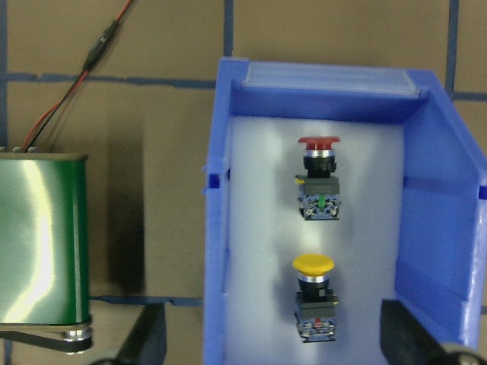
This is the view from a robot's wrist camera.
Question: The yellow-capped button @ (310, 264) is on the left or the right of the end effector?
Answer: I'm going with right.

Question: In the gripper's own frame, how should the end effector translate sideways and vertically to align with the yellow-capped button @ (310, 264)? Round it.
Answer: It's 5 cm to the right and 4 cm down in the gripper's frame.

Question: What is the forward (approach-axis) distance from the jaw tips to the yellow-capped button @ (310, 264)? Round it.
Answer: Approximately 19 cm.

